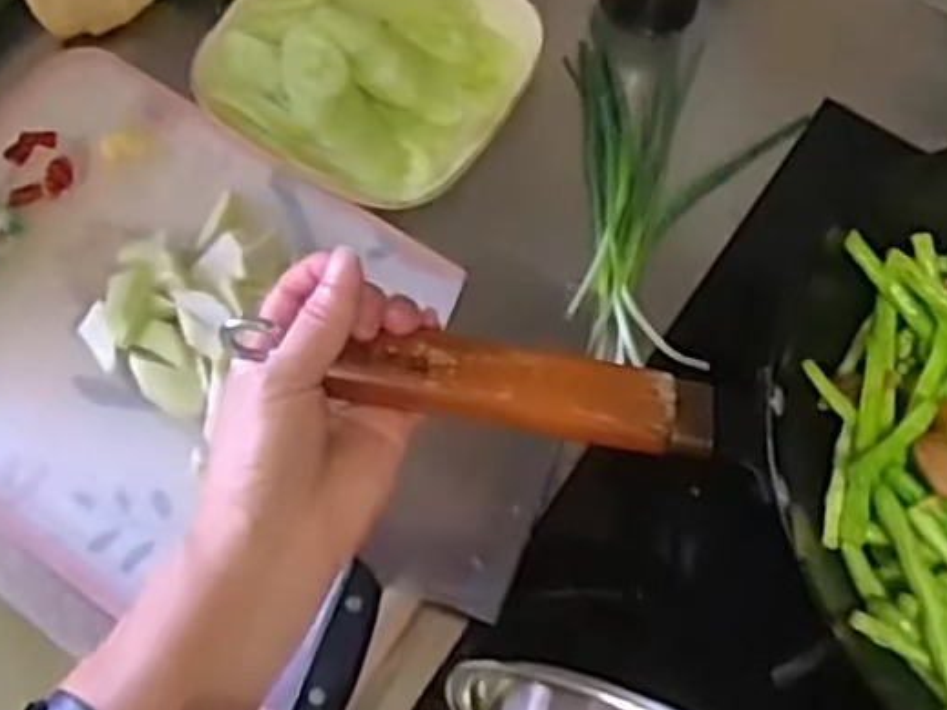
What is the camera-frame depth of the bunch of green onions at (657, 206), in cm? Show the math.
Opposite edges: (690, 59), (690, 368)
True span across the view ≈ 18.2 cm
Apparent span = 368 - 59 = 309 px
Focal length ≈ 1160 px
Depth = focal length * true span / apparent span = 1160 * 18.2 / 309 = 68.3 cm
